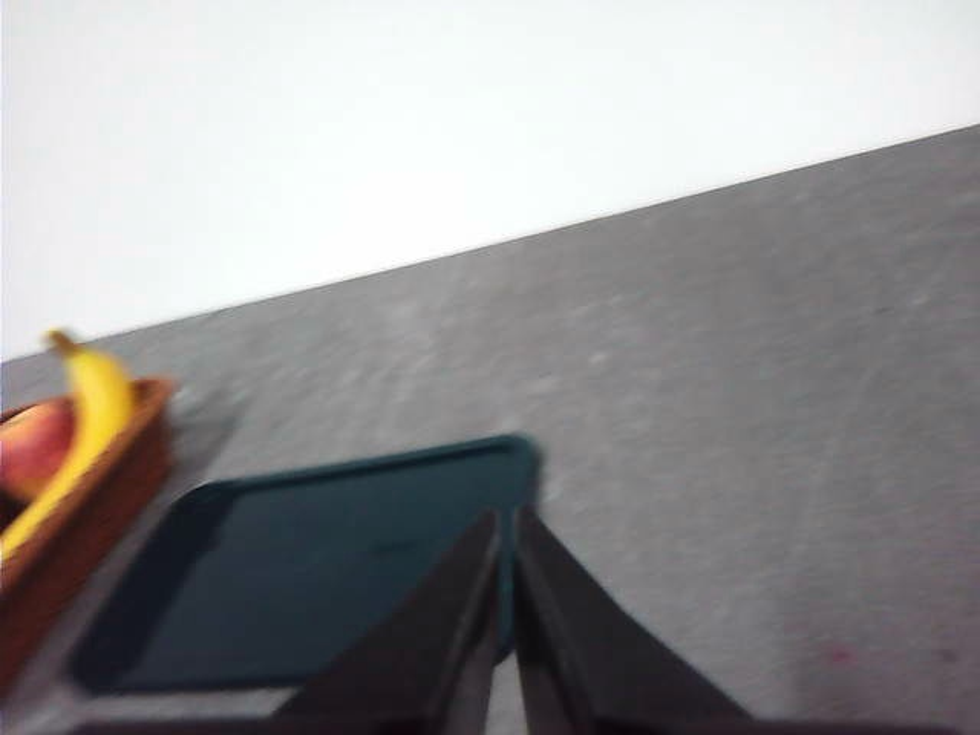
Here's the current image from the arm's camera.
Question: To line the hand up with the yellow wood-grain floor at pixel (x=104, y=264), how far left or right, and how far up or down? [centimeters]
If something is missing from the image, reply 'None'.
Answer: None

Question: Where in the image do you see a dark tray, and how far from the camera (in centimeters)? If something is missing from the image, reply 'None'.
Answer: (x=290, y=565), 41 cm

